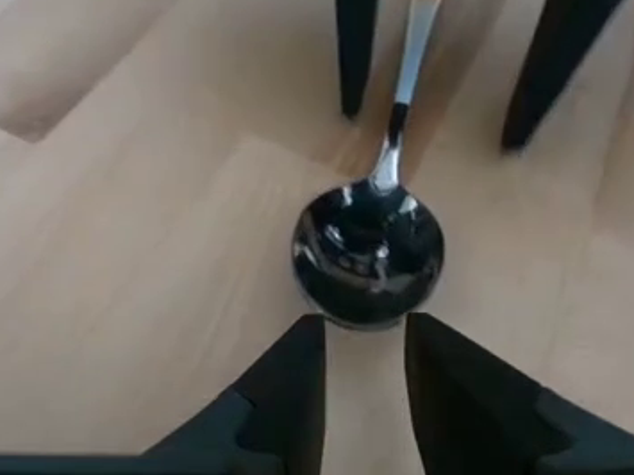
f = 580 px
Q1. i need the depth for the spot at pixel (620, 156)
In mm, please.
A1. 158 mm

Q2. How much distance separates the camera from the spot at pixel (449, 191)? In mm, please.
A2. 149 mm

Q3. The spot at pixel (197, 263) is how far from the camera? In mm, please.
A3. 136 mm

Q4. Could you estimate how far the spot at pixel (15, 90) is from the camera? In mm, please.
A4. 161 mm

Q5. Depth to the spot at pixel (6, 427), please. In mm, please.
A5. 115 mm

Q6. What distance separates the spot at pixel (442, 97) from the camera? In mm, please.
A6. 166 mm

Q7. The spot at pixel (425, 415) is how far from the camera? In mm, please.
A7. 91 mm

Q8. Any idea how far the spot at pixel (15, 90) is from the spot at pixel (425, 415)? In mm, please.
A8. 142 mm

